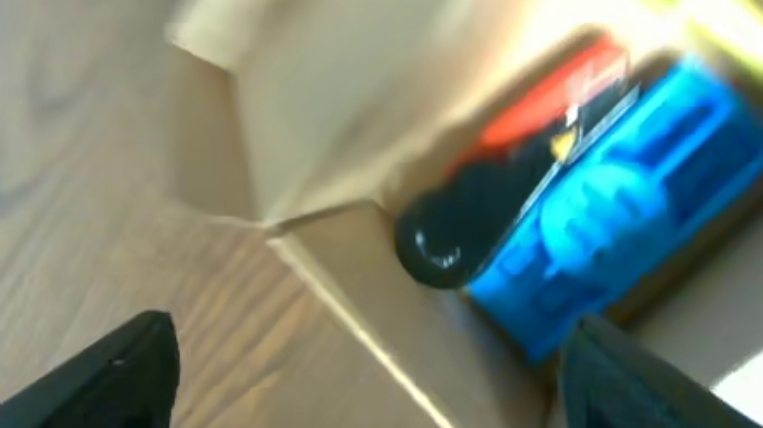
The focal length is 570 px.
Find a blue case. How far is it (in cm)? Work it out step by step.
Location: (687, 149)
Edges: (498, 323), (741, 99)
Span in pixels = √((741 - 498)² + (323 - 99)²) = 330 px
Real span ≈ 14.4 cm
Distance = focal length · real span / span in pixels = 570 · 14.4 / 330 = 24.9 cm
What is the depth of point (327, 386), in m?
0.323
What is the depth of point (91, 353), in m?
0.076
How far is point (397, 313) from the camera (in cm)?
23.1
